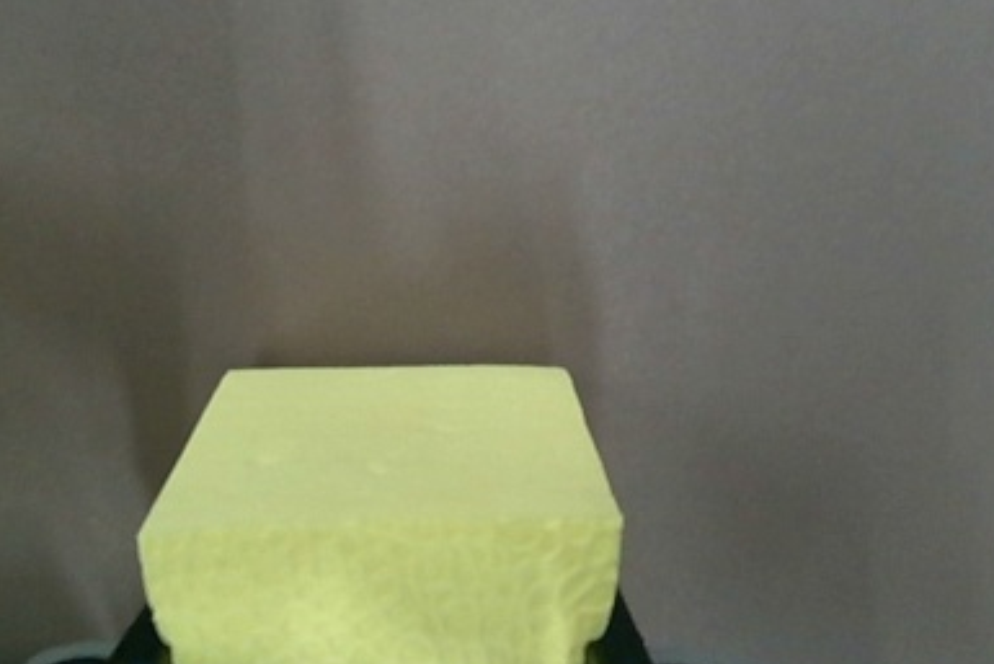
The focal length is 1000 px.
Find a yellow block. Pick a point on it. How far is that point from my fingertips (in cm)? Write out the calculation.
Where the fingertips would meet: pixel (394, 632), depth ≈ 16.4 cm
Yellow block: pixel (383, 546), depth ≈ 12.3 cm
Forward = object depth - fingertip depth = 12.3 - 16.4 = -4.1 cm
Right of the fingertips ≈ 0.1 cm
Down from the fingertips ≈ -2.6 cm
Total distance = √(forward² + right² + down²) = √((-4.1)² + 0.1² + (-2.6)²) = 4.9 cm
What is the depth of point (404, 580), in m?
0.12
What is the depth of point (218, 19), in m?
0.17
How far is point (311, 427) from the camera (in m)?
0.15
